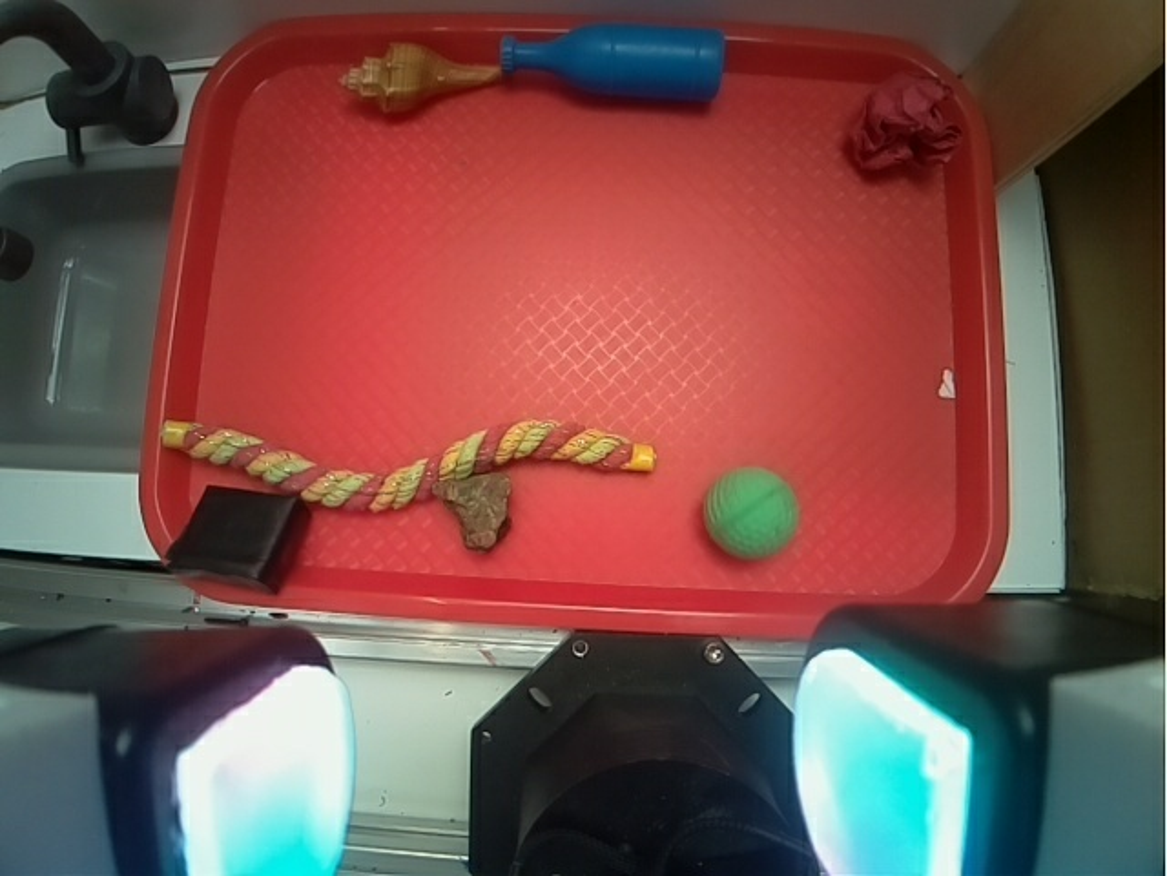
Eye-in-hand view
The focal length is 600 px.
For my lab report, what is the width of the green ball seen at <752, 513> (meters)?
0.040

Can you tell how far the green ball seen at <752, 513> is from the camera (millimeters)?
259

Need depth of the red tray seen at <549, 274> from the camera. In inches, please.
11.8

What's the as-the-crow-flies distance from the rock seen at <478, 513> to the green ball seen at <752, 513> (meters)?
0.119

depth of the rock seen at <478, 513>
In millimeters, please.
266

